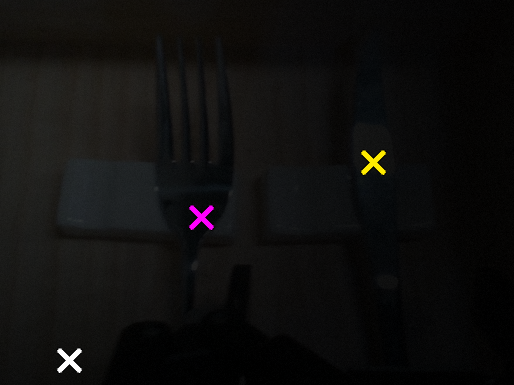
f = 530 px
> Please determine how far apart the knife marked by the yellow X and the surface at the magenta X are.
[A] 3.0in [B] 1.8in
A
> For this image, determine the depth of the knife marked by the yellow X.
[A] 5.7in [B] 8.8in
B
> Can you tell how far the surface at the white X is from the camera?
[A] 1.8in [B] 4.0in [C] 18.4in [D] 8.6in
D
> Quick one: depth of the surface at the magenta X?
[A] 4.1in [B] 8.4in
B
